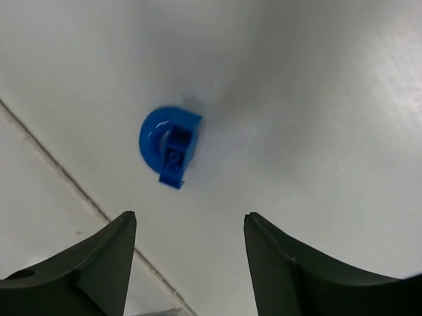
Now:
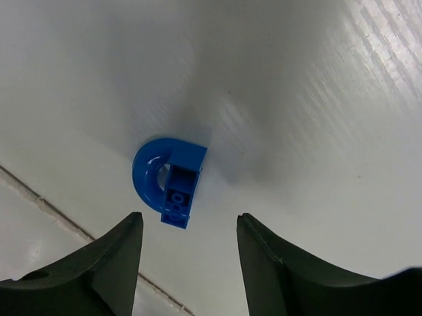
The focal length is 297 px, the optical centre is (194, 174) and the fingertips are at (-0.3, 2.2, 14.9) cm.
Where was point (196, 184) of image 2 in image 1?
[190, 145]
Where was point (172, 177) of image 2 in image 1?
[171, 137]
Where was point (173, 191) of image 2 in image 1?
[170, 151]
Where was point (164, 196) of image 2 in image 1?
[163, 157]
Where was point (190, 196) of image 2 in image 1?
[184, 154]
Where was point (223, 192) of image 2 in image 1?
[221, 161]
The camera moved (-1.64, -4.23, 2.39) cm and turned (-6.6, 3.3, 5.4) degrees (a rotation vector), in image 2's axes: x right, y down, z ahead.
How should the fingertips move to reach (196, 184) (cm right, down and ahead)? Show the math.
Match in image 1: (190, 145)
Lens distortion: small
Corrected for the turn = (190, 145) rotated by (6.6, -3.3, -5.4) degrees = (168, 111)
Parallax in y = 111 − 184 = -73 px
Pixels from centre = 111 − 174 = -63 px
Depth = (focal length × move down − pixels from centre × move ahead) ÷ parallax = (297 × (-4.23) − (-63) × 2.39) ÷ (-73) = (-1256.31 − (-150.57)) ÷ (-73) = -1105.74 ÷ (-73) = 15.1 cm
Right of the camera = (x − centre x) × depth ÷ focal length = (196 − 194) × 15.1 ÷ 297 = 0.1 cm
Down from the camera = (y − centre y) × depth ÷ focal length = (184 − 174) × 15.1 ÷ 297 = 0.5 cm
From the fingertips = (right, down, depth) − fingertips = (0.1, 0.5, 15.1) − (-0.3, 2.2, 14.9) = (0.4, -1.7, 0.2) cm
Would closing now pinch that exact spot? maybe
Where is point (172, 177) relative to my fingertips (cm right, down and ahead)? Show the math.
Match in image 1: (171, 137)
Lens distortion: small
Corrected for the turn = (171, 137) rotated by (6.6, -3.3, -5.4) degrees = (148, 105)
Parallax in y = 105 − 177 = -72 px
Pixels from centre = 105 − 174 = -69 px
Depth = (focal length × move down − pixels from centre × move ahead) ÷ parallax = (297 × (-4.23) − (-69) × 2.39) ÷ (-72) = (-1256.31 − (-164.91)) ÷ (-72) = -1091.4 ÷ (-72) = 15.2 cm
Right of the camera = (x − centre x) × depth ÷ focal length = (172 − 194) × 15.2 ÷ 297 = -1.1 cm
Down from the camera = (y − centre y) × depth ÷ focal length = (177 − 174) × 15.2 ÷ 297 = 0.2 cm
From the fingertips = (right, down, depth) − fingertips = (-1.1, 0.2, 15.2) − (-0.3, 2.2, 14.9) = (-0.8, -2.0, 0.3) cm
Would closing now pinch that exact spot? no
